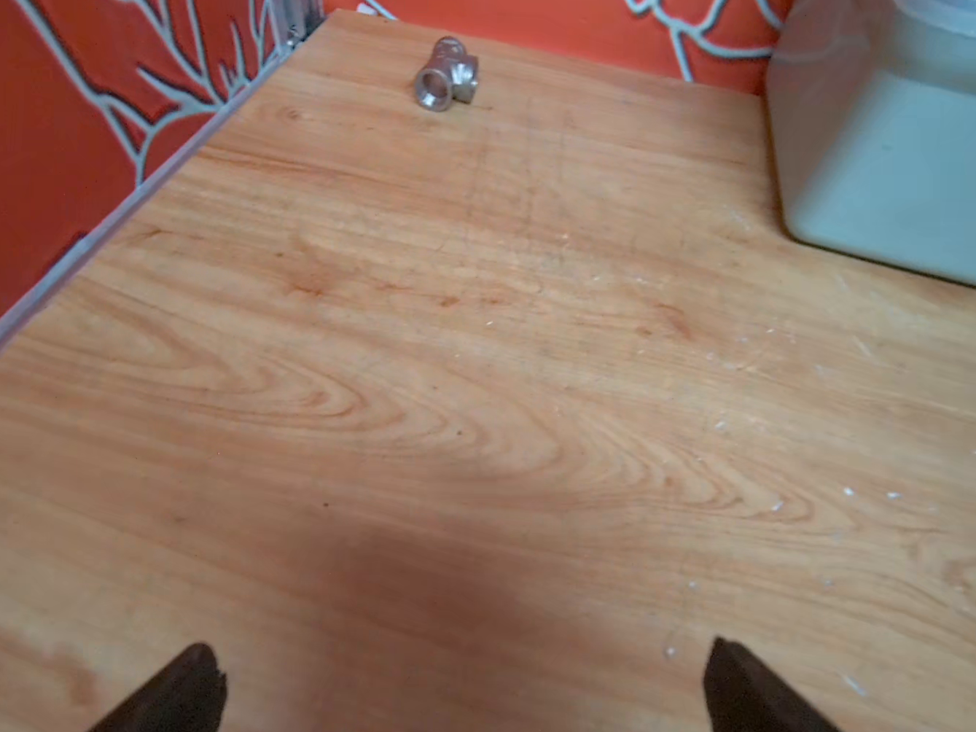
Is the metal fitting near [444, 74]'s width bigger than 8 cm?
Nope

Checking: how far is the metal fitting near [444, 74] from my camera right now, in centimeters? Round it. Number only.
32

